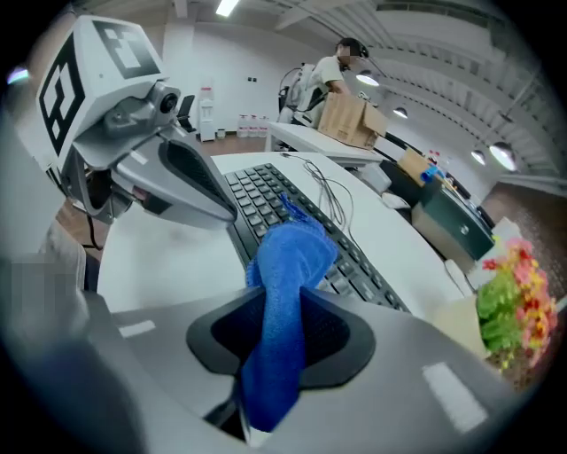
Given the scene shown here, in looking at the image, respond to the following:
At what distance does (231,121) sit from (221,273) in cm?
357.5

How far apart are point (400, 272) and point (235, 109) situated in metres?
3.68

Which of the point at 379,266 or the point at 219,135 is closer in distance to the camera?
the point at 379,266

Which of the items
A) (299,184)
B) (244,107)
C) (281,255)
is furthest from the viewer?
(244,107)

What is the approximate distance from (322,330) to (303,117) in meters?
1.30

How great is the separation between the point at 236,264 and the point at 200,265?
0.04m

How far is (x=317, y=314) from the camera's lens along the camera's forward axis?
0.228 ft

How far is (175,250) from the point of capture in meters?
0.14

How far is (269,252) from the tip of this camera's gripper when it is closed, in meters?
0.03

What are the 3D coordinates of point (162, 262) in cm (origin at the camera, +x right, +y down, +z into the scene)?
(-14.7, 4.6, 12.5)

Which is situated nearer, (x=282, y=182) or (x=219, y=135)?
(x=282, y=182)

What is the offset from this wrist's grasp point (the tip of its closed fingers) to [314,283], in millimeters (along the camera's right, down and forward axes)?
(34, 0, 6)

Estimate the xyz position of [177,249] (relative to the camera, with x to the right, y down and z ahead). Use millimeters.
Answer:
(-134, 32, 140)

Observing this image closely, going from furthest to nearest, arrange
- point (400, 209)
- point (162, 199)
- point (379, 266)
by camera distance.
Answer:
point (400, 209) → point (379, 266) → point (162, 199)

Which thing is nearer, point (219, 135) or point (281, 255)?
point (281, 255)

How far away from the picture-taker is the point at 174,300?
0.10m

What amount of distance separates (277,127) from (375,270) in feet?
3.02

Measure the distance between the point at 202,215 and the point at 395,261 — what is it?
0.28m

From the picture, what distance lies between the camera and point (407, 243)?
0.748ft

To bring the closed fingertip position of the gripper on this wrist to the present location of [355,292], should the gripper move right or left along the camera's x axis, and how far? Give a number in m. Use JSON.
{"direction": "right", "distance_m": 0.082}

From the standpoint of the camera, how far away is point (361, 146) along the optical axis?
825mm

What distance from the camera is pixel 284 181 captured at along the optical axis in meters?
0.23

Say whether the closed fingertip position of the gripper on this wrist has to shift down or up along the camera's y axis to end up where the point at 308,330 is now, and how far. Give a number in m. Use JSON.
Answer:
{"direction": "down", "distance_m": 0.018}

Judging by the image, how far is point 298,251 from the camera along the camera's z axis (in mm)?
111

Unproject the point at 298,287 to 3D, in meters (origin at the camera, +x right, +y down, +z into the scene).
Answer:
(0.010, 0.048, 0.095)

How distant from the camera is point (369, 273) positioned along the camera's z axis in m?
0.14

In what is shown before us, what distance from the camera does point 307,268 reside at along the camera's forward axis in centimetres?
11.0
